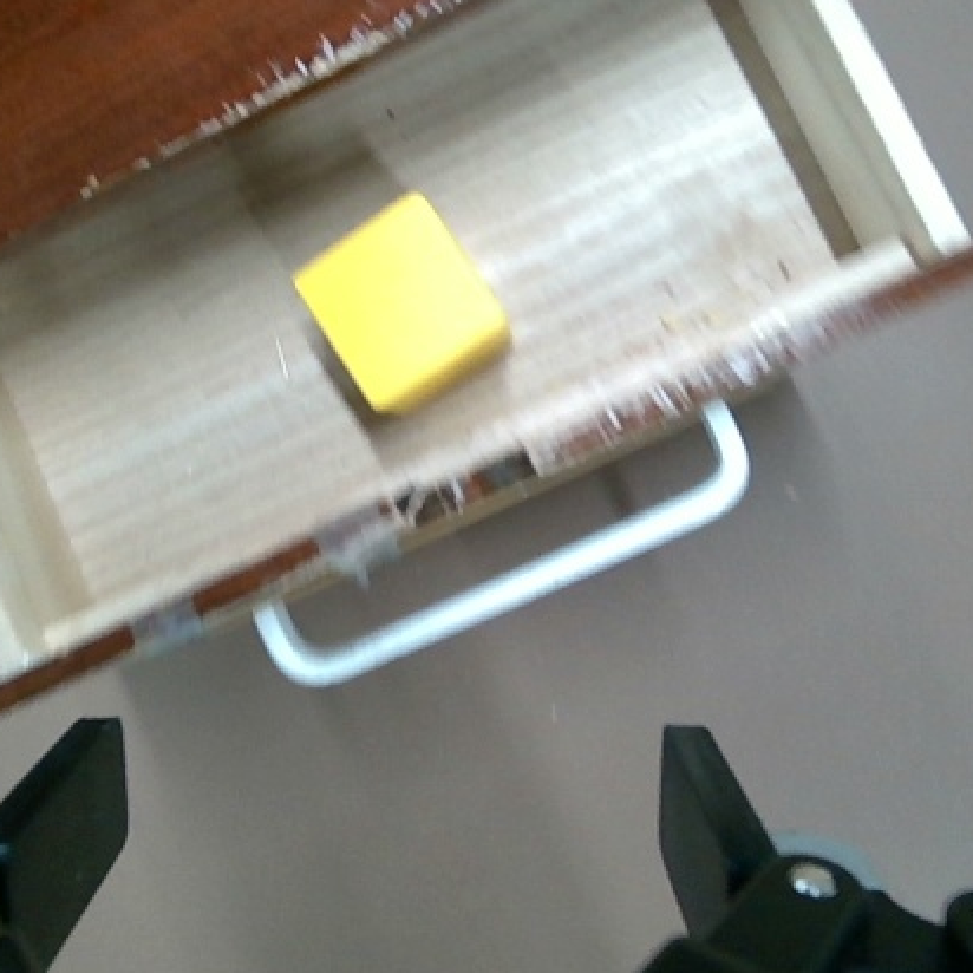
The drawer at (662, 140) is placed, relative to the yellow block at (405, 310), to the right in this shot.
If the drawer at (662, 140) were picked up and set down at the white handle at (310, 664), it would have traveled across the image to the left.
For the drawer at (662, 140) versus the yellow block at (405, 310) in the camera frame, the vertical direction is up.
